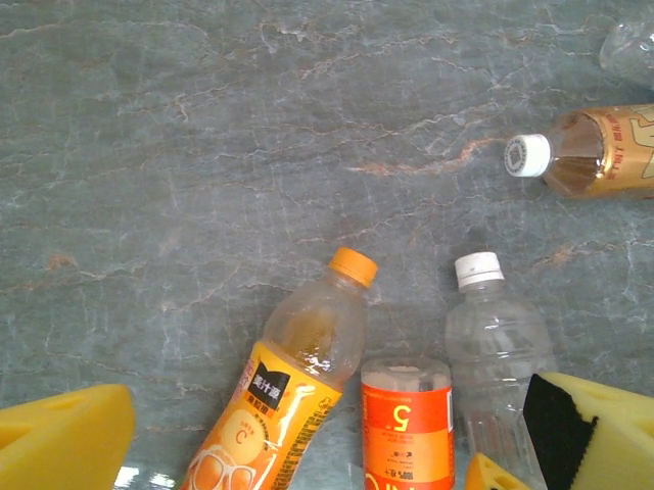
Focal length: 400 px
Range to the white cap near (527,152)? 28 cm
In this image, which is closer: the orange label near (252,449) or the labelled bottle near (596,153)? the orange label
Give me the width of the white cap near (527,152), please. 3 cm
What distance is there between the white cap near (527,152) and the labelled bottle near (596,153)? 4 cm
